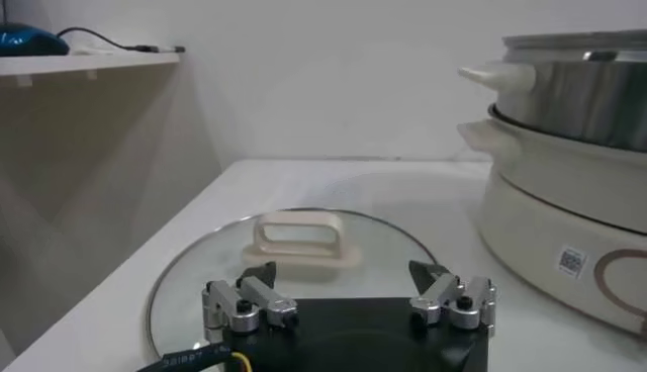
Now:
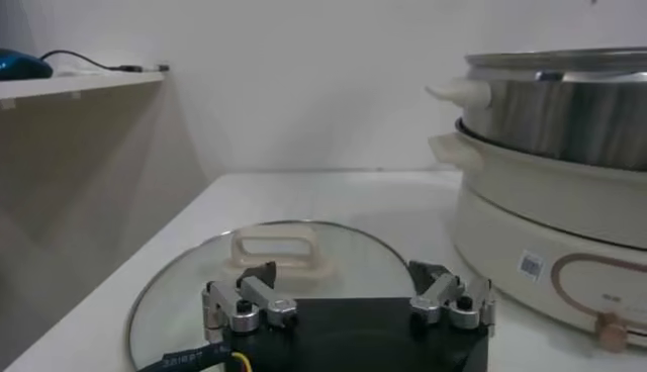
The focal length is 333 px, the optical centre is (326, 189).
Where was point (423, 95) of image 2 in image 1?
[446, 82]
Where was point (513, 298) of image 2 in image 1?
[546, 294]
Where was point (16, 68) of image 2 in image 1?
[33, 44]
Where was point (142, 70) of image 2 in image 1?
[158, 50]
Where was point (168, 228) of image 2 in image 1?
[184, 213]
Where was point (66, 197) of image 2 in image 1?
[80, 179]
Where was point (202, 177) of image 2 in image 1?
[216, 162]
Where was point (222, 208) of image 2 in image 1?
[238, 194]
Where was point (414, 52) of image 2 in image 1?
[440, 36]
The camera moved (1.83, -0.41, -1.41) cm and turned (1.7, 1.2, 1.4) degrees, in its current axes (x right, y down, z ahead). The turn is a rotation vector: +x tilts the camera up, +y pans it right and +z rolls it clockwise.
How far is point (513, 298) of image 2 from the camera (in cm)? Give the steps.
In image 1: (546, 294)
Lens distortion: small
Without the rotation = (546, 294) rotated by (-1.7, -1.2, -1.4) degrees = (541, 298)
Disparity in x = 541 - 513 = 28 px
Pixels from centre = 541 - 326 = 215 px
Depth = (focal length * move right - pixels from centre * move ahead) / disparity = (333 * 1.83 - 215 * (-1.41)) / 28 = (609.39 - (-303.15)) / 28 = 912.54 / 28 = 32.6 cm
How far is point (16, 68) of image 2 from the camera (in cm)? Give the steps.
In image 1: (33, 44)
Lens distortion: small
Without the rotation = (33, 44) rotated by (-1.7, -1.2, -1.4) degrees = (21, 60)
Disparity in y = 60 - 68 = -8 px, too small to triangulate
Depth by eye: about 42.2 cm
